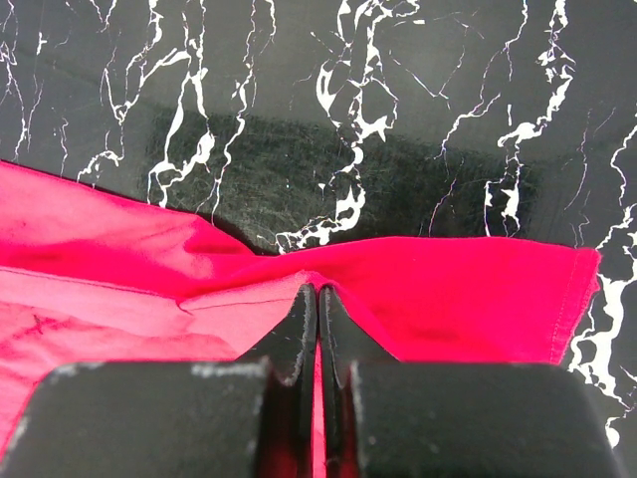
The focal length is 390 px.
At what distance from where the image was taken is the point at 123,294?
0.834ft

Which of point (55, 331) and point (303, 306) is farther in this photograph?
point (55, 331)

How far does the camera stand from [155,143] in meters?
0.269

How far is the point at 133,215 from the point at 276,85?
0.131 m

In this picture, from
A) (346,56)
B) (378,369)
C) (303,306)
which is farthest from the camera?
(346,56)

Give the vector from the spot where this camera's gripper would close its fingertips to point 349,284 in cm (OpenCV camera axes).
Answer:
(1.8, 0.5, 8.2)

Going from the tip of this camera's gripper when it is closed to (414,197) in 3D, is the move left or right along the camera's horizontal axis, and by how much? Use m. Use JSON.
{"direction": "right", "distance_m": 0.055}

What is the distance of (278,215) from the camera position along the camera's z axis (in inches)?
9.80

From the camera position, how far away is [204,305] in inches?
9.54

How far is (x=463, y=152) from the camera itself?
21.9 cm

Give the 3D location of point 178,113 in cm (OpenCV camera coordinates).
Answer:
(-9.7, -8.8, 26.3)

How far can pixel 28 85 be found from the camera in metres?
0.293

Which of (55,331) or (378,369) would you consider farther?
(55,331)

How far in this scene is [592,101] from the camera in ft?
0.663

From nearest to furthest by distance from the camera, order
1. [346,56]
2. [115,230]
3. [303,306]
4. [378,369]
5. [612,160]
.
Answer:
[378,369]
[303,306]
[612,160]
[346,56]
[115,230]

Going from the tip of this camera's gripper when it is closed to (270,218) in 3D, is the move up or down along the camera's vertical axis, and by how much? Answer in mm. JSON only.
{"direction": "up", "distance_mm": 35}

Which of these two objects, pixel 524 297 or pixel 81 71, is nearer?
pixel 524 297

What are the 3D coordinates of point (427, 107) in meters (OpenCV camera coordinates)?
(0.060, -0.078, 0.223)

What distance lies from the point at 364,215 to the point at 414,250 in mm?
36

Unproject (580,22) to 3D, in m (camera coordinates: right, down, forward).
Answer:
(0.135, -0.115, 0.201)

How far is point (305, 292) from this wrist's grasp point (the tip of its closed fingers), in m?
0.014

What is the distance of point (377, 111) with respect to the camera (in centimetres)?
23.0

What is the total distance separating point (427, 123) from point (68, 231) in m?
0.262

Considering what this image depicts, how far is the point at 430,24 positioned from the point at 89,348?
0.316m

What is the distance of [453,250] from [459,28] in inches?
4.90

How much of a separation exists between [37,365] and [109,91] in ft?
0.713

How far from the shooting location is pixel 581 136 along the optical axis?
20.4 cm
